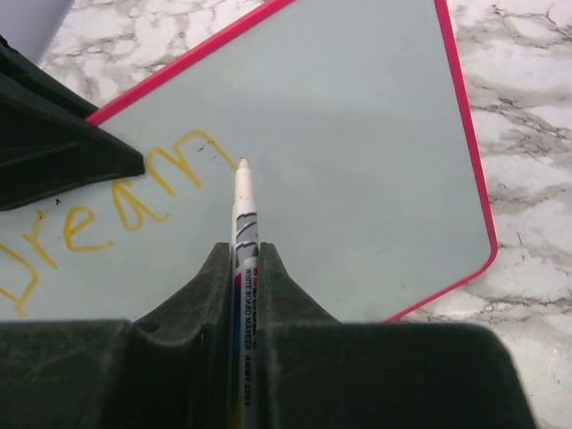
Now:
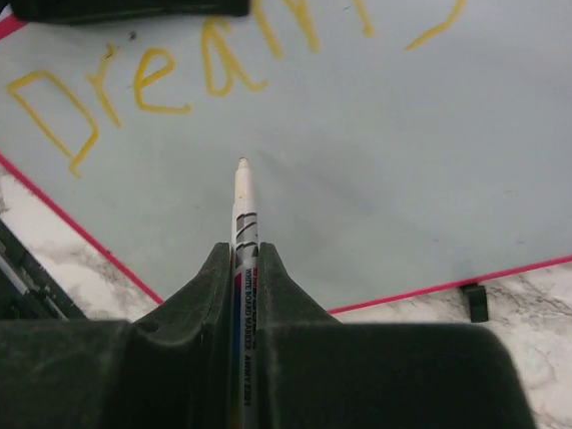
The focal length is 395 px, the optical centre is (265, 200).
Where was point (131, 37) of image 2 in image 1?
[57, 203]
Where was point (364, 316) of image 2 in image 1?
hidden
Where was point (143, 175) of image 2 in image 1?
[82, 302]
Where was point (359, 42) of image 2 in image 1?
[229, 176]
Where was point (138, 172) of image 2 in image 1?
[77, 301]
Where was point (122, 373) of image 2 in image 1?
on the gripper
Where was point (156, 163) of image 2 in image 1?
[92, 290]
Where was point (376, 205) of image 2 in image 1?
hidden
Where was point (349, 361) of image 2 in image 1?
on the gripper
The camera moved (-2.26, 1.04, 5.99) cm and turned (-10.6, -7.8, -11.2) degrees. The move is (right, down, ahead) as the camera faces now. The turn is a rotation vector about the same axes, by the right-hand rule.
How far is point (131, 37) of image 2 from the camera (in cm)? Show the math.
Match in image 1: (57, 203)
Lens distortion: small
Without the rotation = (57, 203) rotated by (10.6, 7.8, 11.2) degrees = (127, 97)
Parallax in y = 97 − 37 = 60 px
Pixels from centre = 97 − 200 = -103 px
Depth = (focal length × move down − pixels from centre × move ahead) ÷ parallax = (395 × 1.04 − (-103) × 5.99) ÷ 60 = (410.8 − (-616.97)) ÷ 60 = 1027.77 ÷ 60 = 17.1 cm
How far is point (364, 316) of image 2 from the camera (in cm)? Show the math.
Match in image 1: hidden, so can't triangulate
Depth by eye ≈ 33.0 cm
